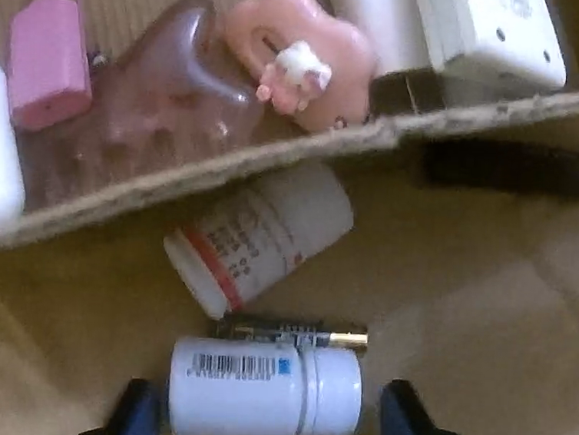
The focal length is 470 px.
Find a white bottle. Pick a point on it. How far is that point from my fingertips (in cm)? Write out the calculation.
Where the fingertips would meet: at (269, 386), depth ≈ 13.1 cm
White bottle: at (259, 395), depth ≈ 10.8 cm
Forward = object depth - fingertip depth = 10.8 - 13.1 = -2.3 cm
Right of the fingertips ≈ -0.2 cm
Down from the fingertips ≈ -0.4 cm
Distance = √(forward² + right² + down²) = √((-2.3)² + (-0.2)² + (-0.4)²) = 2.3 cm
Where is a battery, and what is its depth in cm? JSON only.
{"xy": [314, 333], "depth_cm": 13.1}
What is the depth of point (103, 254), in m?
0.135
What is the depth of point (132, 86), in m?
0.135
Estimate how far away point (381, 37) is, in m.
0.130
